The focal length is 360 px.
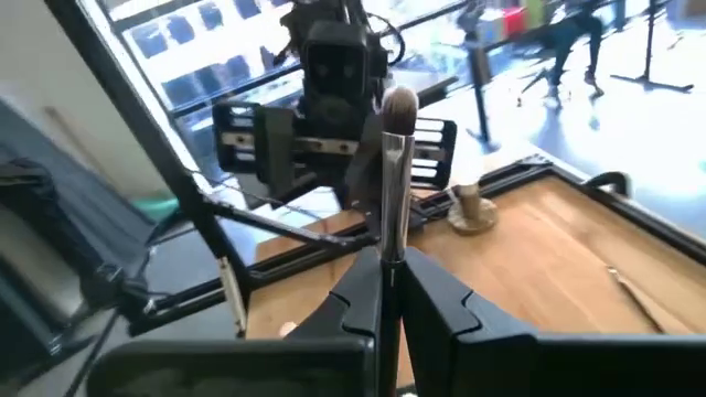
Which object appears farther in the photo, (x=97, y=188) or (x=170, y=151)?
(x=97, y=188)

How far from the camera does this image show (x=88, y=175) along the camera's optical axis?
280.9 centimetres

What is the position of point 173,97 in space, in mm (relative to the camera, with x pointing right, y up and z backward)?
(-1792, 970, -3413)

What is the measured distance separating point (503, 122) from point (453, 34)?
2.844 feet

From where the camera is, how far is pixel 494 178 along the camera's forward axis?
2.732 feet

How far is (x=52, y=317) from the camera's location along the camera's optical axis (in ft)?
7.662

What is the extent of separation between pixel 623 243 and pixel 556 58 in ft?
9.467

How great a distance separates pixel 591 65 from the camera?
119.25 inches

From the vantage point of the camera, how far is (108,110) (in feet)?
10.176

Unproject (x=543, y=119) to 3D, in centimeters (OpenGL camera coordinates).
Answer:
(146.7, 63.2, -285.2)

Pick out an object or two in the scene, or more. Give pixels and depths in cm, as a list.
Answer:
- paintbrush (394, 175): 8.6 cm

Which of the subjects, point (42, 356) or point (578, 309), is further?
point (42, 356)

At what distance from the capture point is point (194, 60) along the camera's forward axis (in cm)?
328.1

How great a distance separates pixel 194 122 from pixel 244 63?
0.786 metres

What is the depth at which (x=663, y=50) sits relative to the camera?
3.116 m

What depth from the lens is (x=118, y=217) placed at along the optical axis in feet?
9.578

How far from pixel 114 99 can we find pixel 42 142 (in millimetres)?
2728

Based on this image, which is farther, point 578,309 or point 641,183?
point 641,183
